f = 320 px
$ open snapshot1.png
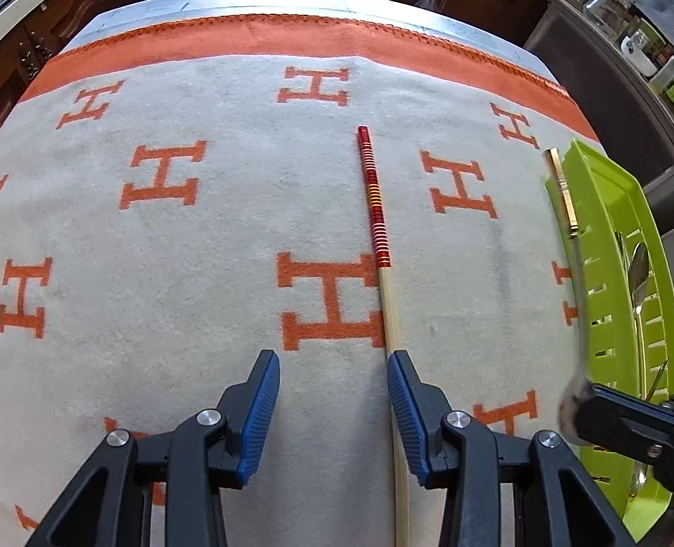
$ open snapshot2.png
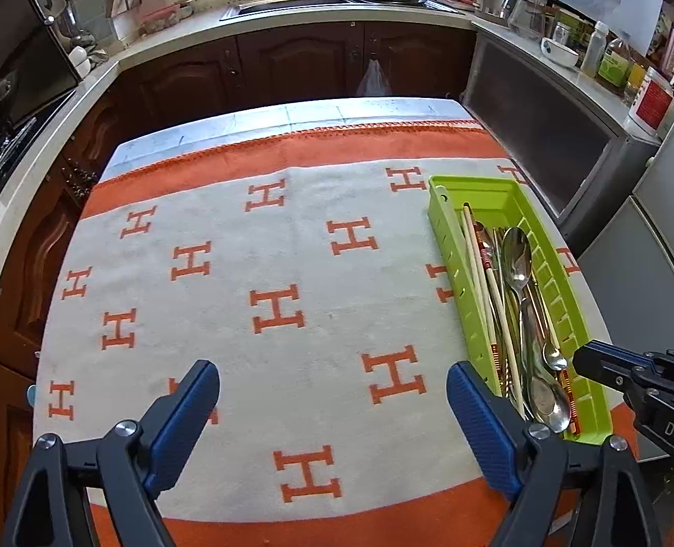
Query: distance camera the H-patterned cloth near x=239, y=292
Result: 29.2 cm
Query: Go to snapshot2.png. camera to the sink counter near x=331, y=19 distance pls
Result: 66.2 cm
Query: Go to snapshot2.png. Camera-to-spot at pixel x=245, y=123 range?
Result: 46.4 cm
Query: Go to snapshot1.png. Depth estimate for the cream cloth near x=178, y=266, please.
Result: 13.2 cm
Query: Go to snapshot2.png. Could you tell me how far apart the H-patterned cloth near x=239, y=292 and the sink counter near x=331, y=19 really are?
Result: 81.7 cm
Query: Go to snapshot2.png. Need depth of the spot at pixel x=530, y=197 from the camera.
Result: 37.0 cm
